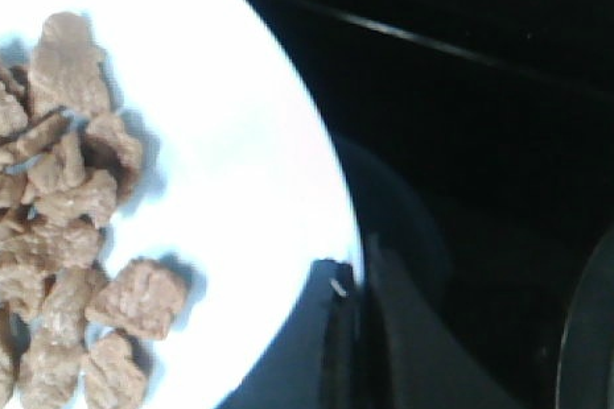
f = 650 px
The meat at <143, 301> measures 0.6 inches across.
